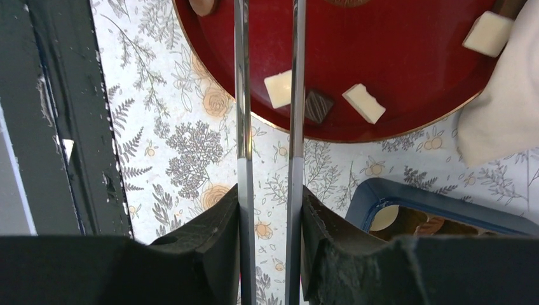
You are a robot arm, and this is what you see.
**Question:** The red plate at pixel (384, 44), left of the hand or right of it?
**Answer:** Right.

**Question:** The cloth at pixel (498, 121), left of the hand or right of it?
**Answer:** Right.

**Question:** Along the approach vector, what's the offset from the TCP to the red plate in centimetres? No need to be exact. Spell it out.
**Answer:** Fifteen centimetres.

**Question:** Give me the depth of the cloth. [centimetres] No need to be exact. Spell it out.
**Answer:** Twenty-one centimetres.

